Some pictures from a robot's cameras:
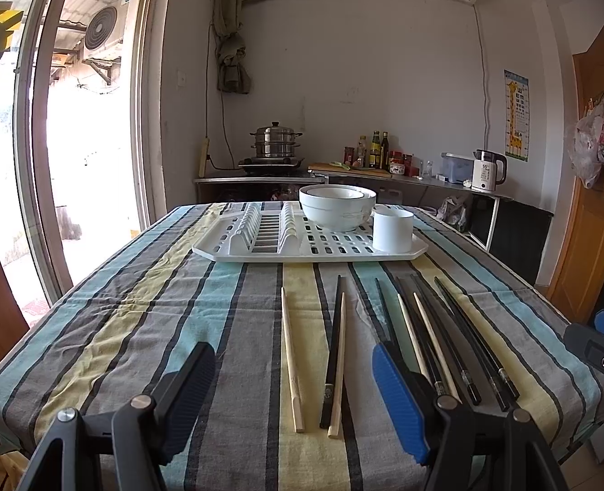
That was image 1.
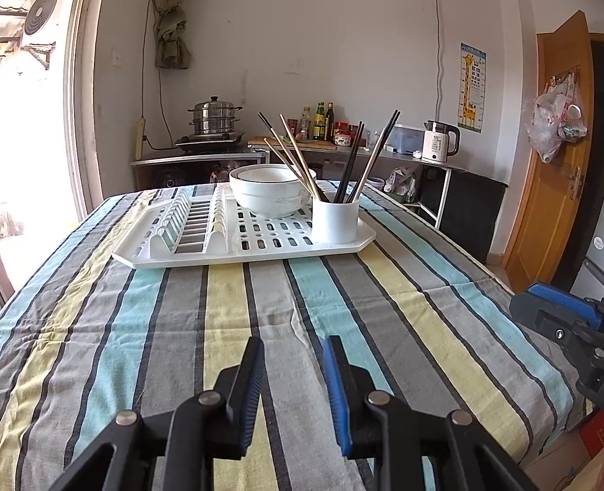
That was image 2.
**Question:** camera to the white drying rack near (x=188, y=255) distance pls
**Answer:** Roughly 0.35 m.

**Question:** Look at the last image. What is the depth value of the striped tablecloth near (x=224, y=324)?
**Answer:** Roughly 0.25 m.

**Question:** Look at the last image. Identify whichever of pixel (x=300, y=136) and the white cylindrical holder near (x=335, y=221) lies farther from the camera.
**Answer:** Pixel (x=300, y=136).

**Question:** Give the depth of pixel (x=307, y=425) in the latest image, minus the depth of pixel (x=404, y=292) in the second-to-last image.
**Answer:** -0.18 m.

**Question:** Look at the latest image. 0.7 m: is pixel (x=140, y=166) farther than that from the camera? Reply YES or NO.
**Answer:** YES.

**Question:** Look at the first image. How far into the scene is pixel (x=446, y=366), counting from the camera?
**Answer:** Roughly 0.21 m.

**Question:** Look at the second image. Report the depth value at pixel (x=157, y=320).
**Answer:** Roughly 0.25 m.

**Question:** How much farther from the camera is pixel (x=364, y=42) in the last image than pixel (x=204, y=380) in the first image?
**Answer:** 1.36 m.

